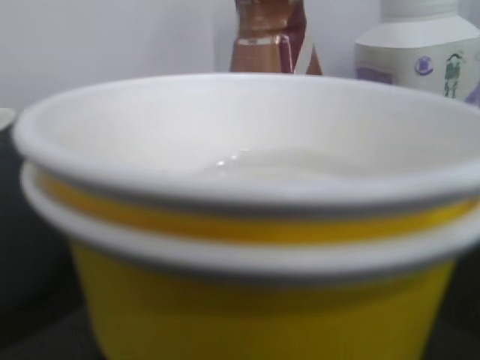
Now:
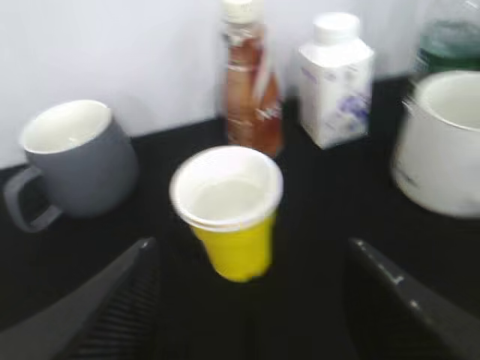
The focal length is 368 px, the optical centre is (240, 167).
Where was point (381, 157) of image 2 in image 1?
out of view
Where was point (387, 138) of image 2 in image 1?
out of view
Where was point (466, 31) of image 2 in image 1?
out of view
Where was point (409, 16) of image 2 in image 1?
out of view
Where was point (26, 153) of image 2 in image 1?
out of view
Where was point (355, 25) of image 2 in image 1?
out of view
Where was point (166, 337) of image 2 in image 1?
out of view
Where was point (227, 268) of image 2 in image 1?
out of view
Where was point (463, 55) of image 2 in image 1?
out of view
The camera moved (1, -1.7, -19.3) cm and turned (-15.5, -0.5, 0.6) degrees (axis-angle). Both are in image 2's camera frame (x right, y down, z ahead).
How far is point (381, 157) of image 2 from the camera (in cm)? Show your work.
Same point in image 1: out of view, so can't triangulate
Estimated depth ≈ 36.0 cm
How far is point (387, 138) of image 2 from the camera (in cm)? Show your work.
Same point in image 1: out of view, so can't triangulate
Estimated depth ≈ 38.0 cm
